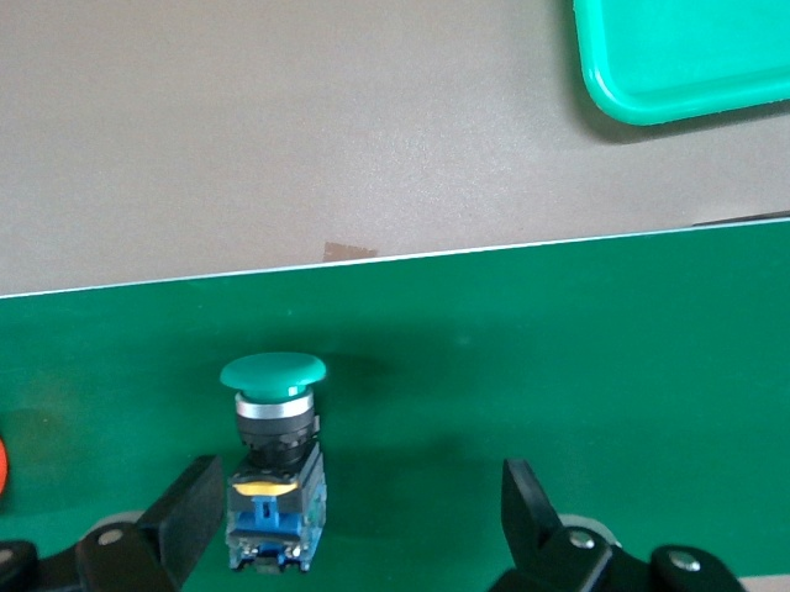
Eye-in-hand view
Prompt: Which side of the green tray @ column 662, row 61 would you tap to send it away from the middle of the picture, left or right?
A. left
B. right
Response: A

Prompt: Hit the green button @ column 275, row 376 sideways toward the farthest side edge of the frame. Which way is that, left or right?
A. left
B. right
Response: B

